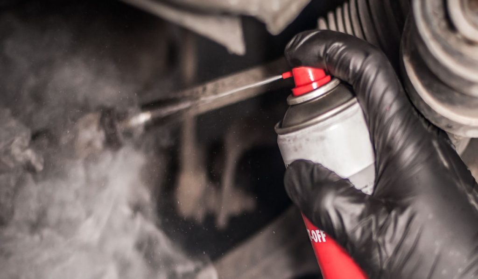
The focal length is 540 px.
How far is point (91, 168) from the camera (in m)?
0.413
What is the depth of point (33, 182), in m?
0.392
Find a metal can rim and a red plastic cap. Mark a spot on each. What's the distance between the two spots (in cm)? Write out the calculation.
Metal can rim: pixel (314, 119), depth ≈ 39.3 cm
Red plastic cap: pixel (306, 79), depth ≈ 41.9 cm
Offset across the image ≈ 3.2 cm
Depth offset = 41.9 − 39.3 = 2.6 cm
Straight-line distance = √(offset across the image² + depth offset²) = √(3.2² + 2.6²) = 4.1 cm
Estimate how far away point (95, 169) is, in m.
0.415
